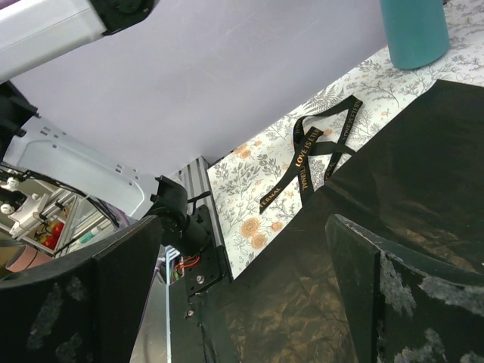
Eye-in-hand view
Tell me the sideways distance I'd have to cover to line up with the black ribbon.
Answer: 11.8 centimeters to the right
The black ribbon — how far ahead of the fingertips along the approach axis?
Answer: 32.8 centimeters
